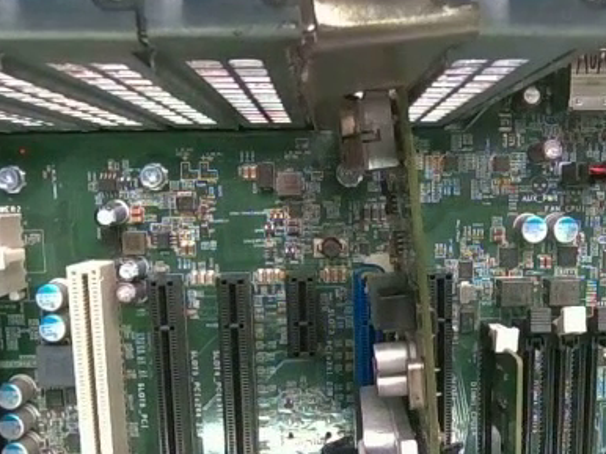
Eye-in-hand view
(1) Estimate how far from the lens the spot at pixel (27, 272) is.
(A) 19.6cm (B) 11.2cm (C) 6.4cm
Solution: A
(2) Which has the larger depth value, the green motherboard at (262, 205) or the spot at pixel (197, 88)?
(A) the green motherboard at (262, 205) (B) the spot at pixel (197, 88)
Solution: A
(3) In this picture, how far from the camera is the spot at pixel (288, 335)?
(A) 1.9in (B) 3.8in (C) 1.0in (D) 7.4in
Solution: D
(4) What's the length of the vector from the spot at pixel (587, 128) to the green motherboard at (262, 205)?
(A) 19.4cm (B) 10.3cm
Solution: B
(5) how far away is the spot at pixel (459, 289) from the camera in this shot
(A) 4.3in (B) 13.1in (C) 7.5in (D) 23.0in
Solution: C
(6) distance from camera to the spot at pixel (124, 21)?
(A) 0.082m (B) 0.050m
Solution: A
